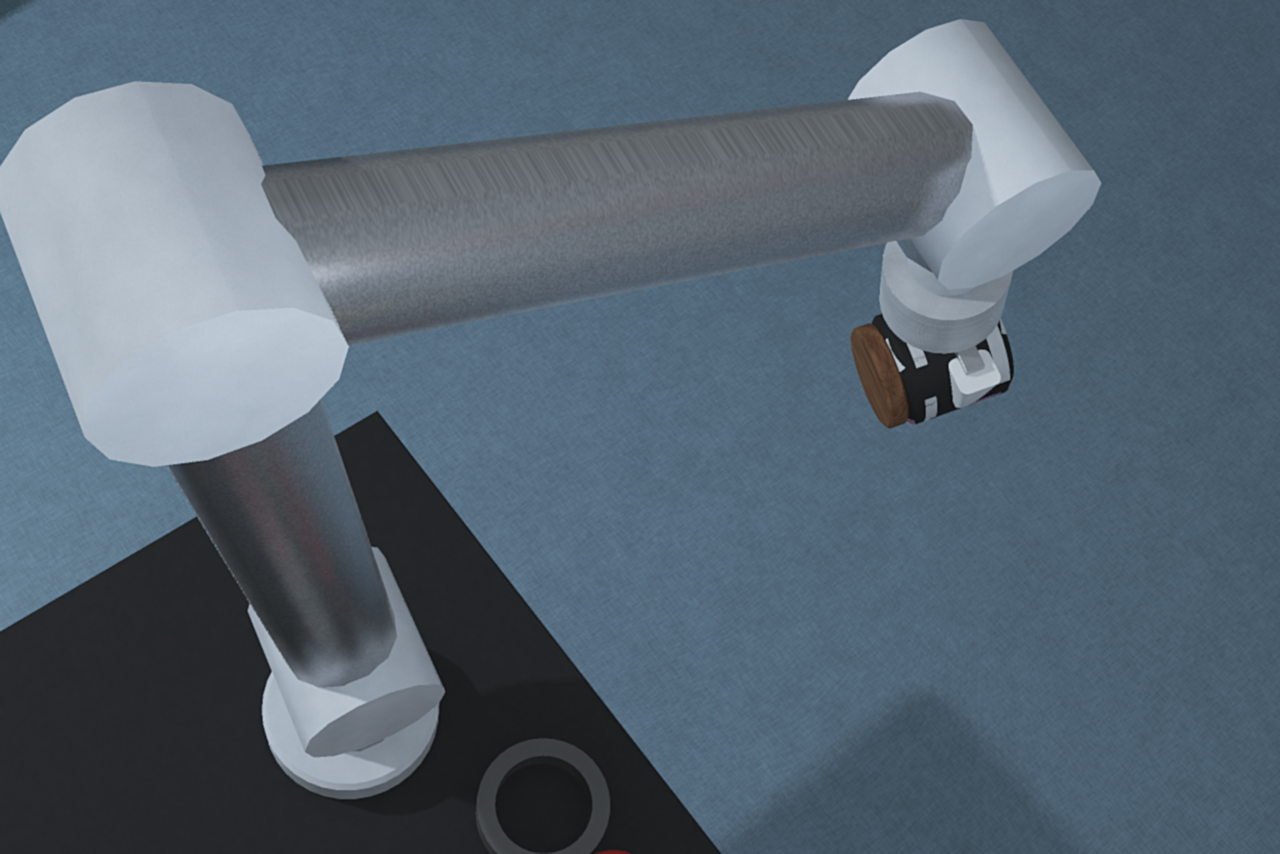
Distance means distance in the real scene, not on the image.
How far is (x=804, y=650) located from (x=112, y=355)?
4.955 ft

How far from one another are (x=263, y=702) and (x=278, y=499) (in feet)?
1.61

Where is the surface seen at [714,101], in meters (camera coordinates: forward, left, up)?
(2.365, -0.119, 0.520)

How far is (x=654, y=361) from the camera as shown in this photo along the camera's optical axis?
6.961 feet

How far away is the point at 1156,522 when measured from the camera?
2.11 meters

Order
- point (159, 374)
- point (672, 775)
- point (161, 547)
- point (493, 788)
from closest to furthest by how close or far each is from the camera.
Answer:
1. point (159, 374)
2. point (493, 788)
3. point (161, 547)
4. point (672, 775)

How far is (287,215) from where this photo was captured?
57.9cm

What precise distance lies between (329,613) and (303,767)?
1.020 feet

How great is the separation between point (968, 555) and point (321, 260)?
1.59 meters

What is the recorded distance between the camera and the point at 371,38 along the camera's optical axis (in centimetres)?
232.7

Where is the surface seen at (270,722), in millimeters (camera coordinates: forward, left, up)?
(1141, 285, -228)

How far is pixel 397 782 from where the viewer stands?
1.16 meters

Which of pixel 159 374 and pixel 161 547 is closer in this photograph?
pixel 159 374

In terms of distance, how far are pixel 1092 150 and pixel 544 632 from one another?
5.161 ft

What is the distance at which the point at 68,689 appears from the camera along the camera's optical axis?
3.824ft

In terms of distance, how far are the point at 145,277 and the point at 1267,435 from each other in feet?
6.62

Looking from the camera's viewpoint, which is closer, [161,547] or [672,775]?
[161,547]

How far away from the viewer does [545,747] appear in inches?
46.17

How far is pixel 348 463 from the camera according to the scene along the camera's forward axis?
1.29 m

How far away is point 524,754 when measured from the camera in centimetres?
116.8

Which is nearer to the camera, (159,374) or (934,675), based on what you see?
(159,374)

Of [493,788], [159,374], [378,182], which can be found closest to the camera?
[159,374]

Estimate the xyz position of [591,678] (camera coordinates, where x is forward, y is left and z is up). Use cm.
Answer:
(188.7, 6.2, -32.1)
